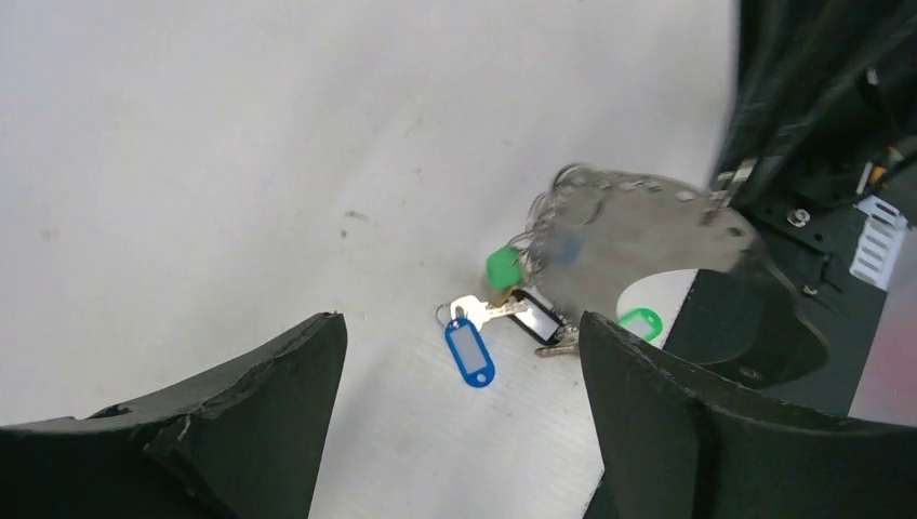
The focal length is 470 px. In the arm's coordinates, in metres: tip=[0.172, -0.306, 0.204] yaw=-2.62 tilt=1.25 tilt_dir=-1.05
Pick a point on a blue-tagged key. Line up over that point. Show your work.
Blue-tagged key: at (463, 337)
Spot straight below the gripper: (460, 386)
Error right in the image ~ 0.002 m
Error up in the image ~ 0.031 m
Image right, in the arm's axes = (cos(yaw), sin(yaw)) = (cos(-2.62), sin(-2.62)) = (-0.867, -0.498)
Image up, in the arm's axes = (-sin(yaw), cos(yaw)) = (0.498, -0.867)
Move = error right * image right + error up * image up = 0.002 * (-0.867, -0.498) + 0.031 * (0.498, -0.867) = (0.014, -0.028) m
New position = tip + move = (0.172, -0.306) + (0.014, -0.028) = (0.186, -0.334) m
Length of the move = sqrt(0.014**2 + (-0.028)**2) = 0.031 m
Already lined up (within 0.02 m)? 0.031 >= 0.02, so no
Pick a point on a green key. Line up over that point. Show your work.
Green key: at (641, 321)
Spot straight below the gripper: (460, 386)
Error right in the image ~ 0.128 m
Error up in the image ~ 0.045 m
Image right, in the arm's axes = (cos(yaw), sin(yaw)) = (cos(-2.62), sin(-2.62)) = (-0.867, -0.498)
Image up, in the arm's axes = (-sin(yaw), cos(yaw)) = (0.498, -0.867)
Move = error right * image right + error up * image up = 0.128 * (-0.867, -0.498) + 0.045 * (0.498, -0.867) = (-0.089, -0.103) m
New position = tip + move = (0.172, -0.306) + (-0.089, -0.103) = (0.083, -0.409) m
Length of the move = sqrt((-0.089)**2 + (-0.103)**2) = 0.136 m
Already lined up (within 0.02 m)? 0.136 >= 0.02, so no
